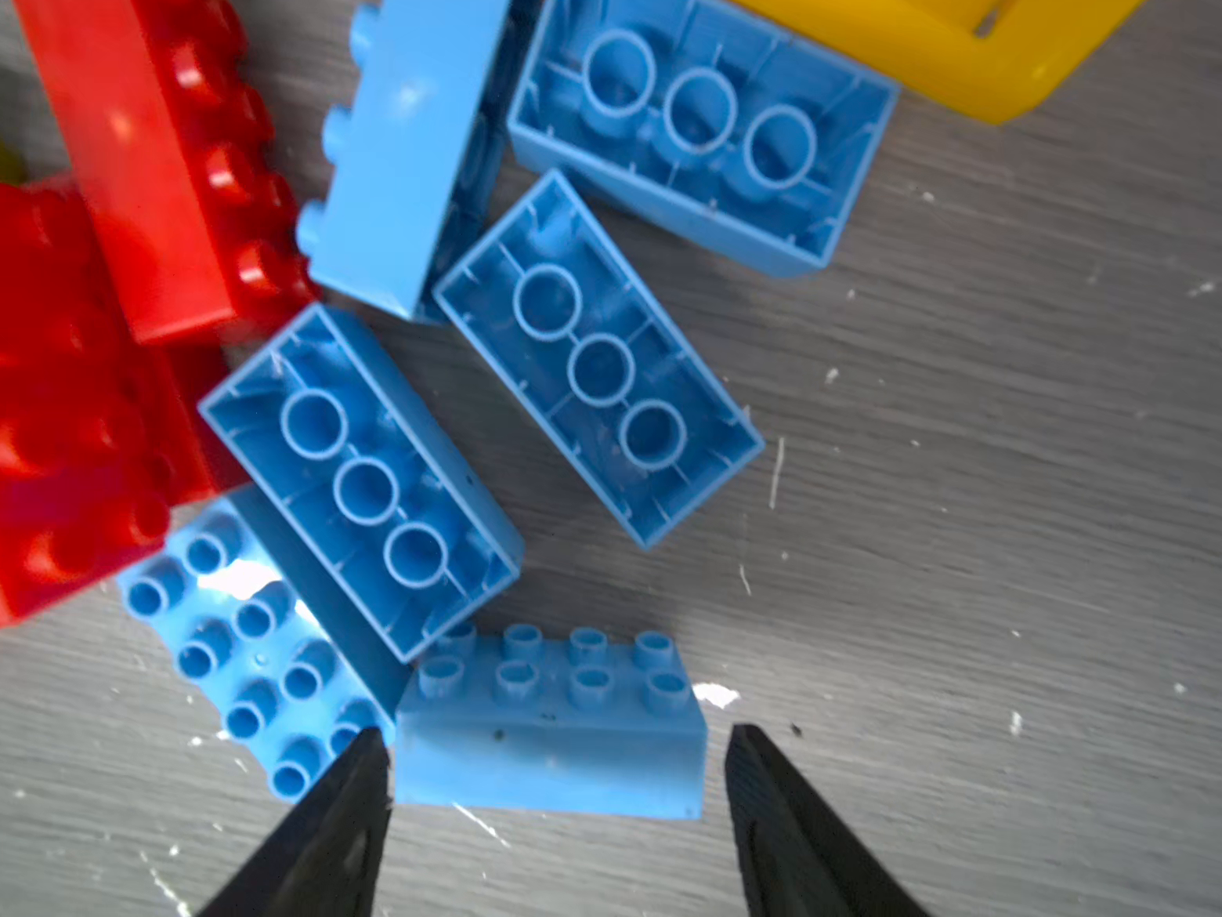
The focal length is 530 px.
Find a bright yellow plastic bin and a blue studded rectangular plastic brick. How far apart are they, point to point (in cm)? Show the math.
Bright yellow plastic bin: at (984, 43), depth ≈ 8.3 cm
Blue studded rectangular plastic brick: at (702, 118), depth ≈ 10.0 cm
Difference in the image plane ≈ 4.0 cm
Depth difference = 10.0 − 8.3 = 1.7 cm
Distance = √(difference in the image plane² + depth difference²) = √(4.0² + 1.7²) = 4.3 cm
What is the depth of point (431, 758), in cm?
10.5
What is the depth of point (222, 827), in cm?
14.5
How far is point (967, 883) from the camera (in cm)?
14.7
